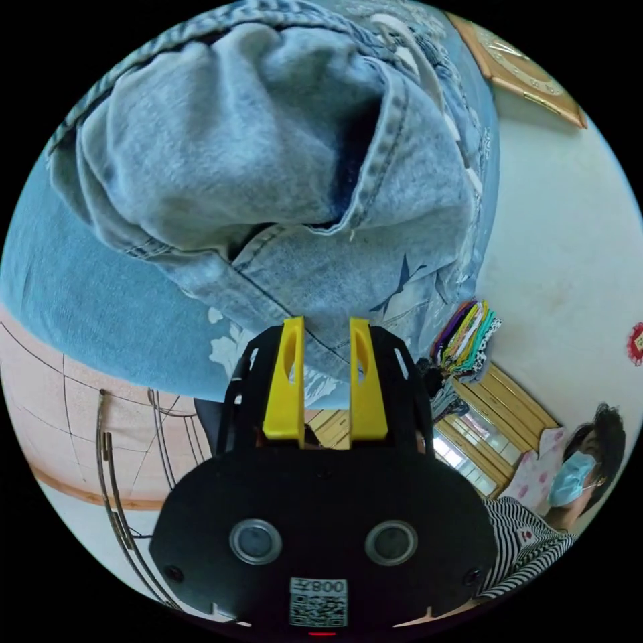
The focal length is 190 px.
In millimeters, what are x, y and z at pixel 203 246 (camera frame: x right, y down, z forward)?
(-81, -54, 104)

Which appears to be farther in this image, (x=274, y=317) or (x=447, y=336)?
(x=447, y=336)

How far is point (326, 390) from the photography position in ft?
1.416

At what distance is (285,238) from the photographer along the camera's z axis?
0.143 m

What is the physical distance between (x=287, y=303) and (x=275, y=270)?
0.154 ft

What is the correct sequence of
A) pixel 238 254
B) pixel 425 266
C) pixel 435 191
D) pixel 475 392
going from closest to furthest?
1. pixel 435 191
2. pixel 238 254
3. pixel 425 266
4. pixel 475 392

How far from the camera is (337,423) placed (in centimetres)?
235.0

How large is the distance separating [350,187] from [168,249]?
0.354 feet

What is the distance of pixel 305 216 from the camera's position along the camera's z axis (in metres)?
0.093

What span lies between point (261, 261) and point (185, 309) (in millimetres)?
83

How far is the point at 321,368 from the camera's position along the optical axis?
0.336 metres

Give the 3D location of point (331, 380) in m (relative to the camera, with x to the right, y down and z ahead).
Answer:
(0.016, 0.117, 0.407)

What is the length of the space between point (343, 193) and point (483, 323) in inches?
56.41

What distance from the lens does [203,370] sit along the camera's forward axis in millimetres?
192

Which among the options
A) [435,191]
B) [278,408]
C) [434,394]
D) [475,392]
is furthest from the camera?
[475,392]

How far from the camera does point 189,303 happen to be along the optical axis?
142 millimetres

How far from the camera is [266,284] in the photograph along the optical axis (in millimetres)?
168

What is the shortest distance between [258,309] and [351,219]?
0.128 metres

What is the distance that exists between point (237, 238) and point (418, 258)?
28.3 centimetres

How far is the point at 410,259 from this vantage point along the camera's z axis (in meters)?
0.279

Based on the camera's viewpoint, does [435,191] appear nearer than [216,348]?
Yes

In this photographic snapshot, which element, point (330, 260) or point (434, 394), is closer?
point (330, 260)

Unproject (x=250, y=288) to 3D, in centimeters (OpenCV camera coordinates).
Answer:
(-6.7, -3.5, 16.1)
